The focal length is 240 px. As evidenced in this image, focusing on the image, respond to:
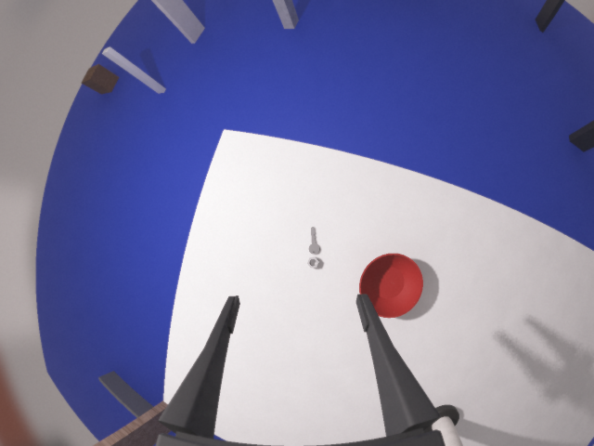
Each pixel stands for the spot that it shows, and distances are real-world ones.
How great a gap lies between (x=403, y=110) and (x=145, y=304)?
2204mm

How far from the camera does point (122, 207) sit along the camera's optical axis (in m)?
1.630

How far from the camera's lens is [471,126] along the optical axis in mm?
1072

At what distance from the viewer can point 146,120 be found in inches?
65.25

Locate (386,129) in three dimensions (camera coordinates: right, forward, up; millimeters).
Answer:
(499, 1196, 520)

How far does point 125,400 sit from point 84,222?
1795 mm

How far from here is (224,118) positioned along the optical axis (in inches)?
56.91

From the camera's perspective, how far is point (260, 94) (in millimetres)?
1399

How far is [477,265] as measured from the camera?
0.365 m

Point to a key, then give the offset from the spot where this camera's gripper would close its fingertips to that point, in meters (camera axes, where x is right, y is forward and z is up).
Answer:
(314,244), offset (0.031, 0.283, 0.012)

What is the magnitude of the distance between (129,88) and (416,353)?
9.816ft

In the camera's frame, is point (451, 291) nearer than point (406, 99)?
Yes

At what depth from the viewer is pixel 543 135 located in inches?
36.26

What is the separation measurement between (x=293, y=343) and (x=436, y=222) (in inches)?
14.29

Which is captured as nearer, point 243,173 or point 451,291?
point 451,291

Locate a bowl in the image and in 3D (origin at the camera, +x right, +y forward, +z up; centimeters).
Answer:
[392, 284], at (17.3, 40.1, -11.2)

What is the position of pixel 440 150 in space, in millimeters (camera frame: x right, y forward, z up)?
(795, 1116, 404)

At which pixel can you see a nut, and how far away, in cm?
(309, 262), 43.3 cm

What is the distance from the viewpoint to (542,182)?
0.922 meters
